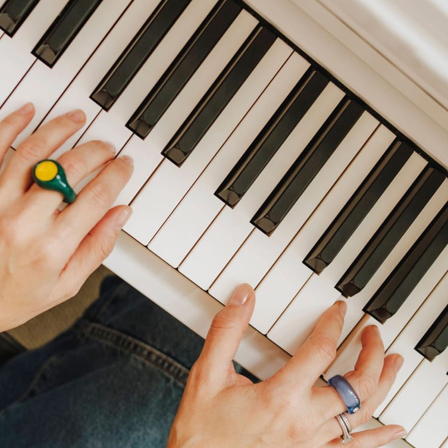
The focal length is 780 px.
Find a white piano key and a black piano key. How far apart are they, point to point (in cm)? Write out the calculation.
White piano key: pixel (218, 168), depth: about 46.5 cm
Black piano key: pixel (184, 66), depth: about 44.9 cm
Gap across the image: about 6.0 cm
Depth gap = 46.5 - 44.9 = 1.6 cm
Distance = sqrt(gap across the image^2 + depth gap^2) = sqrt(6.0^2 + 1.6^2) = 6.2 cm
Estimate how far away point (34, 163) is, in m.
0.452
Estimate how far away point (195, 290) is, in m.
0.493
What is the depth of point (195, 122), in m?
0.453
